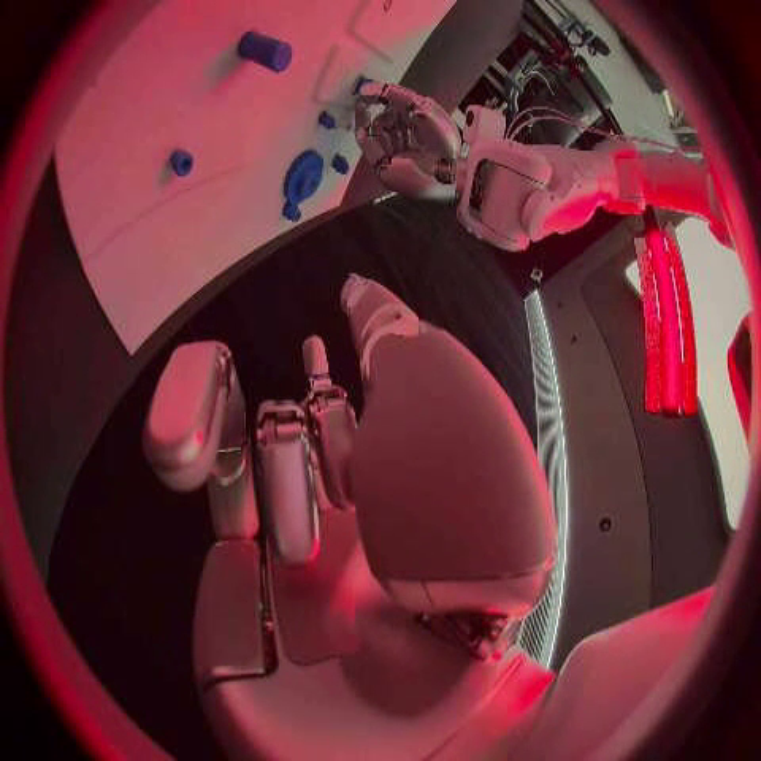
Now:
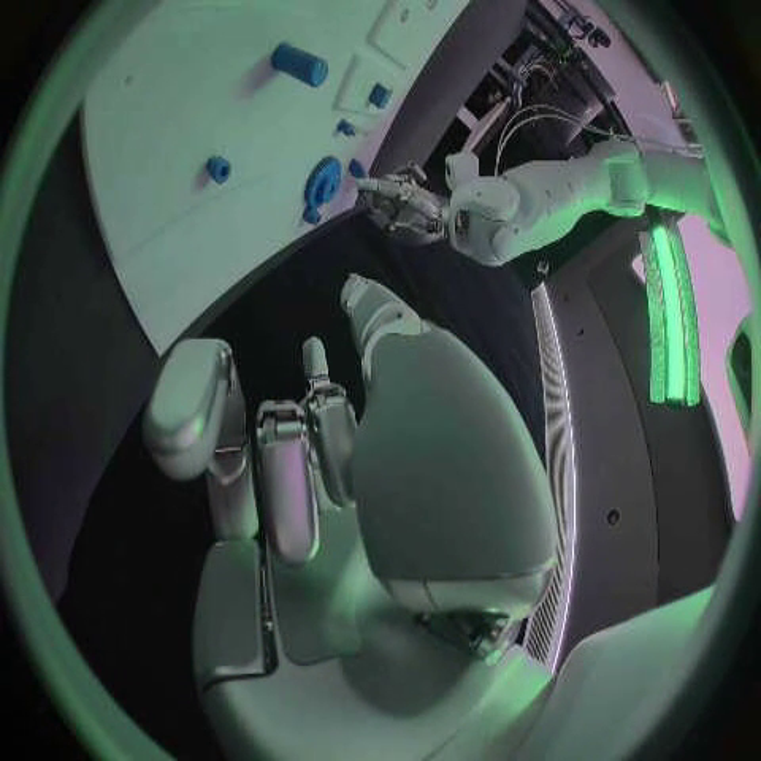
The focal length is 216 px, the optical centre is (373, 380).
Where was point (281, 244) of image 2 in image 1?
[260, 242]
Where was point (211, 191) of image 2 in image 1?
[176, 184]
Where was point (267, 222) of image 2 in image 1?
[242, 218]
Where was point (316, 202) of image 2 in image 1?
[296, 198]
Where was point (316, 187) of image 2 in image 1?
[295, 182]
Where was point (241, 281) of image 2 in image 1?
[217, 279]
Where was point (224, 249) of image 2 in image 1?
[195, 245]
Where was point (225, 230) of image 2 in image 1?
[196, 225]
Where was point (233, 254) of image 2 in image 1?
[206, 250]
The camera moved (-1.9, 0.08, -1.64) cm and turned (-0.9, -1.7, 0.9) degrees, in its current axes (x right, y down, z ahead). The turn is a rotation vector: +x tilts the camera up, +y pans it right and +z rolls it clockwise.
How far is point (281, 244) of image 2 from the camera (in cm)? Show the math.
Same point in image 1: (260, 242)
Lens distortion: too large to triangulate
Depth by eye ≈ 26.4 cm
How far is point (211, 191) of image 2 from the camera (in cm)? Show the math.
Same point in image 1: (176, 184)
Lens distortion: too large to triangulate
Depth by eye ≈ 10.7 cm
